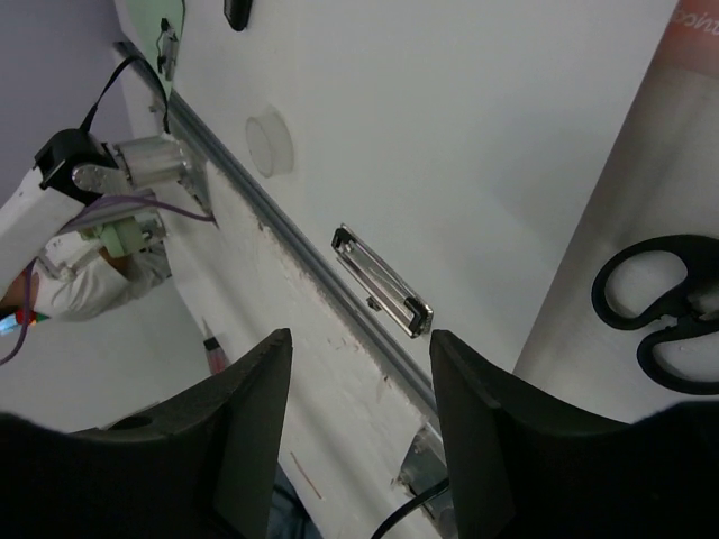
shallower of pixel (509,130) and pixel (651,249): pixel (651,249)
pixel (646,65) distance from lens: 5 in
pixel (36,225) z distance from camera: 21 in
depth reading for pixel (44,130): 30 in
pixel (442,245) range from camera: 10 in
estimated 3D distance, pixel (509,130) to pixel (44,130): 34 in
